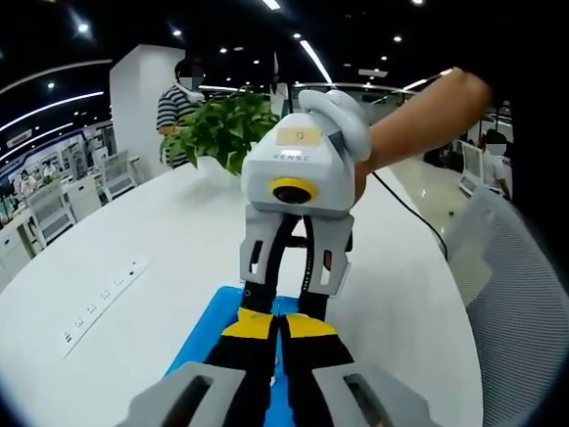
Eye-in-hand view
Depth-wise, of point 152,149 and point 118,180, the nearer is point 118,180.
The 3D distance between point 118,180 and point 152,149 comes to 0.72 m.
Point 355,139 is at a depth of 0.11 m.
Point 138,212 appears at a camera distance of 0.58 m.
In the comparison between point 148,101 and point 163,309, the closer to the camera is point 163,309.
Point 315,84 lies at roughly 4.92 m from the camera.
